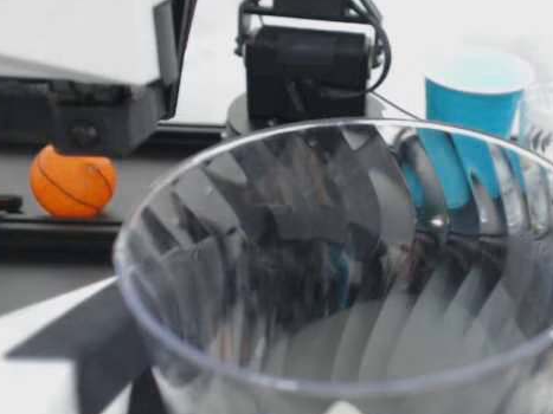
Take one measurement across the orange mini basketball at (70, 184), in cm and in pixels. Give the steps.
True size ≈ 6.4 cm
Edges: (30, 176), (115, 194)
Apparent size = sqrt((115 - 30)^2 + (194 - 176)^2) = 87 px
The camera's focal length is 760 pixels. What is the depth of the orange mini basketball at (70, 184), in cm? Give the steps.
Distance = focal length * true size / apparent size = 760 * 6.4 / 87 = 55.9 cm
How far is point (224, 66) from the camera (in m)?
0.863
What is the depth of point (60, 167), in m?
0.570
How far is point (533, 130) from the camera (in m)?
0.618
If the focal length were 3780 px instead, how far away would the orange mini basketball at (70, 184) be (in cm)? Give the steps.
Distance = focal length * true size / apparent size = 3780 * 6.4 / 87 = 278.1 cm
